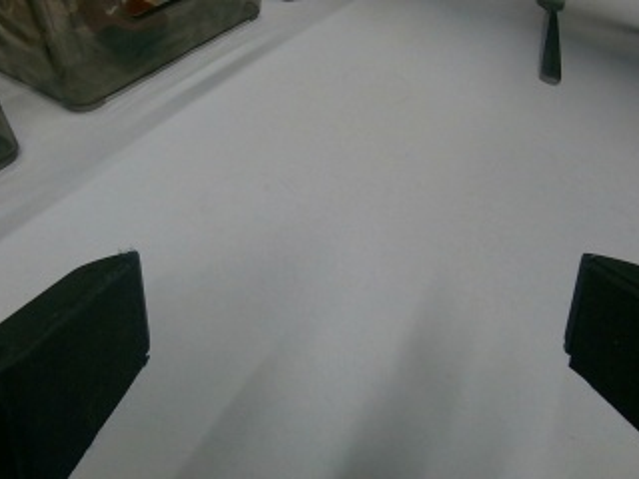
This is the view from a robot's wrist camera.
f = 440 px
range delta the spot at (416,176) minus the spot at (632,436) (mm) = 66
